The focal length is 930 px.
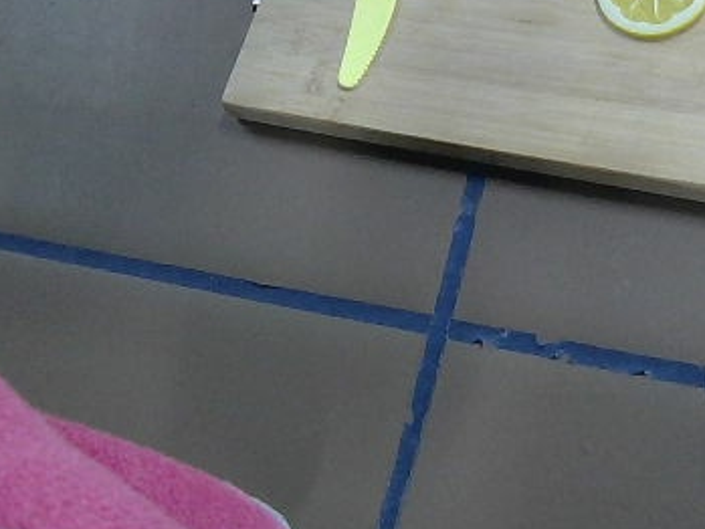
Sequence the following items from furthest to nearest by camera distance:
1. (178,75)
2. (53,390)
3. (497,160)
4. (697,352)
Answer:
(178,75) → (53,390) → (497,160) → (697,352)

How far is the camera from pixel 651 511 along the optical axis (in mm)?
384

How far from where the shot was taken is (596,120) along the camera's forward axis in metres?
0.43

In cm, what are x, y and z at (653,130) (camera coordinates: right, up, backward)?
(14.0, 6.3, -42.3)

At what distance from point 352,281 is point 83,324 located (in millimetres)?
148

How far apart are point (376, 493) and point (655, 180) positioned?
0.19 meters

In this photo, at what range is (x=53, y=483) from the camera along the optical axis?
16.9cm

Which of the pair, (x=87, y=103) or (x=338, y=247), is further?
(x=87, y=103)

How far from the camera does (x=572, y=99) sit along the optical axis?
0.44 metres

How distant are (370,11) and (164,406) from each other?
0.23 metres

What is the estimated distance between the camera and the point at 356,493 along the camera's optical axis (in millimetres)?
430

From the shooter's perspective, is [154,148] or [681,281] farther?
[154,148]

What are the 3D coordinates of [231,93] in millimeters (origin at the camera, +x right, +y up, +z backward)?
(-64, 91, -511)

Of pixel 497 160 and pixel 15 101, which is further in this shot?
pixel 15 101

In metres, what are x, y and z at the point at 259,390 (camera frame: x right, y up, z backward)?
(-0.045, -0.061, -0.464)

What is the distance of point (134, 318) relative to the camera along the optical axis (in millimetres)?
502

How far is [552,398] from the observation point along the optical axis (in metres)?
0.41

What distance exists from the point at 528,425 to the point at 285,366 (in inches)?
4.86

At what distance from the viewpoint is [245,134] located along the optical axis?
1.700 ft

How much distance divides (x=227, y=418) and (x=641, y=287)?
20.8 cm

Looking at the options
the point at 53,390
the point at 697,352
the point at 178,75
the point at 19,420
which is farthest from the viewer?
the point at 178,75

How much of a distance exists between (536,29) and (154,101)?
0.22 metres

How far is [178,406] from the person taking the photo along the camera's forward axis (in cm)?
47.6
